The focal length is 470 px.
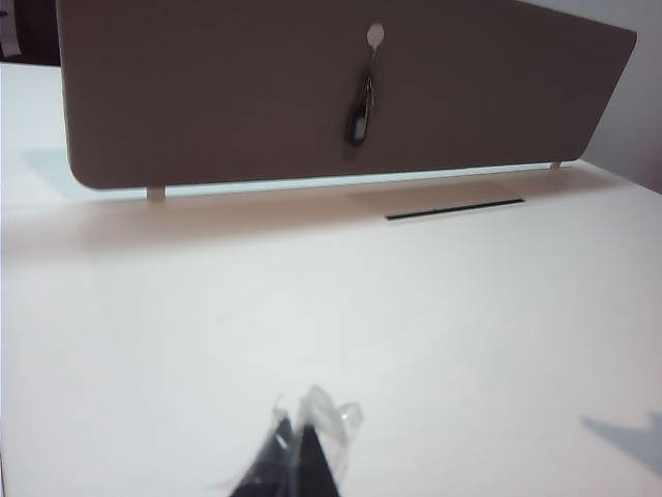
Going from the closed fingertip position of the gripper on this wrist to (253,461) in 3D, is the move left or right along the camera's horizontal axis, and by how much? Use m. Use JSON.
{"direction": "left", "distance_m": 0.053}

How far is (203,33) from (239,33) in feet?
0.153

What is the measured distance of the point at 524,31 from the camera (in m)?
0.873

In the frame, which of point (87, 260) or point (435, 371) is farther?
point (87, 260)

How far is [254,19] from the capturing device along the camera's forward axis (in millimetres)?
590

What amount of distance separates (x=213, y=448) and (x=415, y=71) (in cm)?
65.7

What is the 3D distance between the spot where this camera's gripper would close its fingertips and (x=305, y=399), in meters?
0.318

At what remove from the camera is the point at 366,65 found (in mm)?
722

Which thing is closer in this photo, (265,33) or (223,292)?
(223,292)

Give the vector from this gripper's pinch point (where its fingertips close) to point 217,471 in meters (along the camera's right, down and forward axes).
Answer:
(-0.076, 0.116, 0.234)

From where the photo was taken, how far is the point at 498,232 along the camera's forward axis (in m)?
0.787

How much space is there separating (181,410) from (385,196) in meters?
0.550

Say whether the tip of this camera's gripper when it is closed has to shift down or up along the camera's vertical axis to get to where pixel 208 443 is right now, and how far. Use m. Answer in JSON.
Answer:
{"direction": "down", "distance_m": 0.104}

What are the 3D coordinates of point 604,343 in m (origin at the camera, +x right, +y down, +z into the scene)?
(0.317, 0.112, 0.565)

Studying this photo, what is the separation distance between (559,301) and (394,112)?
40.2 centimetres

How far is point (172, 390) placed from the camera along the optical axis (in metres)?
0.379

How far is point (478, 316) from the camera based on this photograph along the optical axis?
0.560m

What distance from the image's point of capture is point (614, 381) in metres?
0.505

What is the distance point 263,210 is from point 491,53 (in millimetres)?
517

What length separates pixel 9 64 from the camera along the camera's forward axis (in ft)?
3.450

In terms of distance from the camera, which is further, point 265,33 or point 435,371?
point 265,33

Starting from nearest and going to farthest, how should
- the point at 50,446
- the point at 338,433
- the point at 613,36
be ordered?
the point at 50,446 < the point at 338,433 < the point at 613,36

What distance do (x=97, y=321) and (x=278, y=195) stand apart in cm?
37.1

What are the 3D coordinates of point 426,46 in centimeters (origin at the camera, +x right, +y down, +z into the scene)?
(14.1, -33.1, 76.6)

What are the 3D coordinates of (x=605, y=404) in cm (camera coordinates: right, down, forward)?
(26.5, 15.4, 47.0)

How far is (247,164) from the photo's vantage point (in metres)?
0.695

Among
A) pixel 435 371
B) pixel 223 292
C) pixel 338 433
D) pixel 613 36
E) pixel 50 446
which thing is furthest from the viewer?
pixel 613 36
